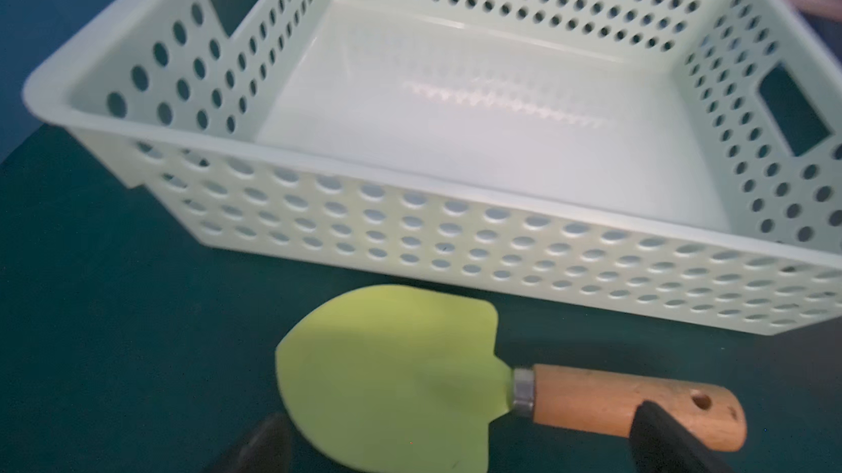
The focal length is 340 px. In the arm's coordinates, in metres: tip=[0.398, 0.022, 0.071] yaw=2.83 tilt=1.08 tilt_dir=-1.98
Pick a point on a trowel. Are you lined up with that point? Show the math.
Trowel: at (396, 383)
Spot straight below the gripper: (434, 426)
Gap right in the image ≈ -0.017 m
Gap up in the image ≈ 0.014 m
Image right, in the arm's axes = (cos(yaw), sin(yaw)) = (cos(2.83), sin(2.83)) = (-0.952, 0.307)
Image up, in the arm's axes = (-sin(yaw), cos(yaw)) = (-0.307, -0.952)
Move = gap right × image right + gap up × image up = -0.017 × (-0.952, 0.307) + 0.014 × (-0.307, -0.952) = (0.012, -0.019) m
New position = tip + move = (0.398, 0.022) + (0.012, -0.019) = (0.410, 0.003) m
Length of the move = √(0.012² + (-0.019)²) = 0.022 m
Lined up (within 0.02 m)? 0.022 ≥ 0.02, so no
